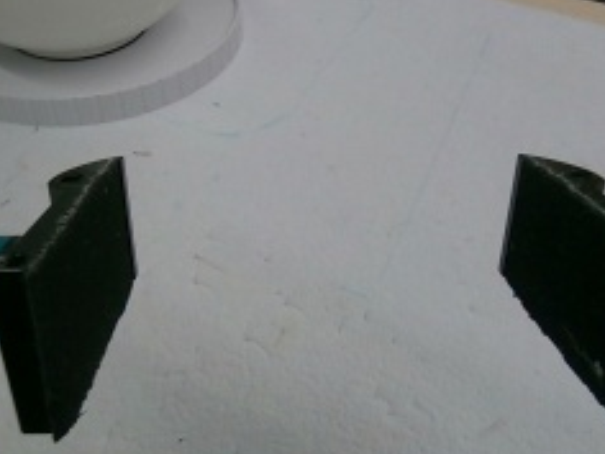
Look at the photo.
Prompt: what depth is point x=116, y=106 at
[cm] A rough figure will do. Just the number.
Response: 25

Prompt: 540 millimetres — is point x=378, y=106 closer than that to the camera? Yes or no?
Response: yes

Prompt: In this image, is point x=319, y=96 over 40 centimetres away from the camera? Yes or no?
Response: no

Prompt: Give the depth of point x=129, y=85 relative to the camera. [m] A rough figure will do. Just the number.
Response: 0.25

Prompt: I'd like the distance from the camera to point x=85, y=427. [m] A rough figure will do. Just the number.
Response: 0.16

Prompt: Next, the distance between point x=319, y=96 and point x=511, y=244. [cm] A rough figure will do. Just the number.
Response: 18

